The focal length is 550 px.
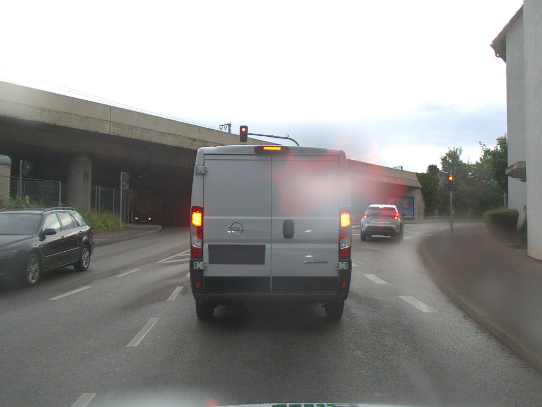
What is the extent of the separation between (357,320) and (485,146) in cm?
2958

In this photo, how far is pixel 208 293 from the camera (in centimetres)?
662

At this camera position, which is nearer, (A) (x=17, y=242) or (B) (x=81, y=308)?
(B) (x=81, y=308)

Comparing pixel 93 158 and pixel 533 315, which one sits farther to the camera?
pixel 93 158

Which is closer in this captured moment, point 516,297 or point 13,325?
point 13,325

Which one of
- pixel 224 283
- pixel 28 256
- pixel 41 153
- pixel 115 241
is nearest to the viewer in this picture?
pixel 224 283

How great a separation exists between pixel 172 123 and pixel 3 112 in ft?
38.7

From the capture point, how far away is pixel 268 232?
22.1ft

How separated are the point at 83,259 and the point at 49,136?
24036 millimetres

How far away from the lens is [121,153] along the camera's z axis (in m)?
38.8

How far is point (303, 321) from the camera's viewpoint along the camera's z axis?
22.1ft

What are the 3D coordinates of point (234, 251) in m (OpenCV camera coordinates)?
(-0.44, 0.56, 6.73)

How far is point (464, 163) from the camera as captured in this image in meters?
78.9

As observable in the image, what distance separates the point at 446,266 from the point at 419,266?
1.39 m

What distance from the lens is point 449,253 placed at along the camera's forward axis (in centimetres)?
1585

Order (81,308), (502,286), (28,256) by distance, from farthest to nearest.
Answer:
(28,256), (502,286), (81,308)

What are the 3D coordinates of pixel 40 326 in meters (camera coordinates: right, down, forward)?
(-2.95, 1.50, 7.11)

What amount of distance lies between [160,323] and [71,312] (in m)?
2.12

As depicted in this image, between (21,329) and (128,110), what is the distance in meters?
30.8

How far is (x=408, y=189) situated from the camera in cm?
7179

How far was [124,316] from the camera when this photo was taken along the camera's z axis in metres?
7.70

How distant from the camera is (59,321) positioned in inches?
292

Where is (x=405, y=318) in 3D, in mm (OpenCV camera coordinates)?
(1892, 1539, 7616)
